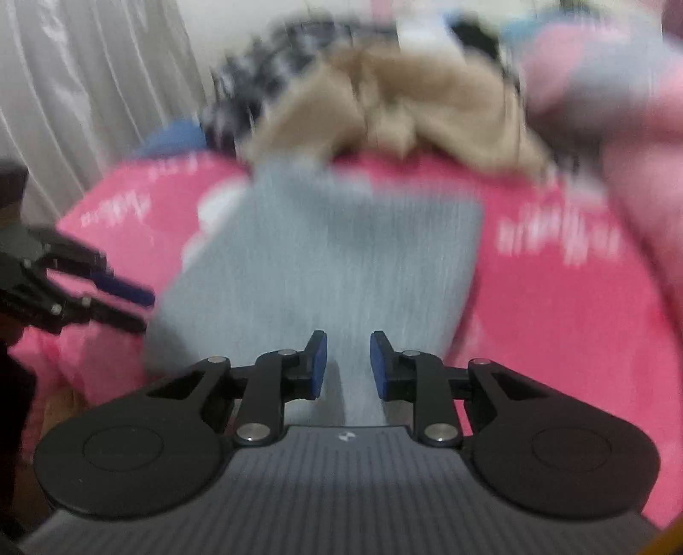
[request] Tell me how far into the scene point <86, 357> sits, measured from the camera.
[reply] In camera coordinates, point <86, 357> has a depth of 22.1 cm.
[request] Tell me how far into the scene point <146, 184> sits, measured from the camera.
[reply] In camera coordinates, point <146, 184> has a depth of 43.2 cm.
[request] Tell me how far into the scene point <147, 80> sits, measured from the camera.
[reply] In camera coordinates, point <147, 80> has a depth of 100.6 cm.
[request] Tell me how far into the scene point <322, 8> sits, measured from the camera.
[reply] In camera coordinates, point <322, 8> has a depth of 113.1 cm.
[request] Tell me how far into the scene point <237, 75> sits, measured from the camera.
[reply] In camera coordinates, point <237, 75> has a depth of 41.5 cm.
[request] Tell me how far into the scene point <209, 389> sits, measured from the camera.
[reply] In camera coordinates, point <209, 389> has a depth of 6.9 cm.
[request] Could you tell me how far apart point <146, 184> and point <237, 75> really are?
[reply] The segment joining point <146, 184> and point <237, 75> has a length of 22.8 cm.
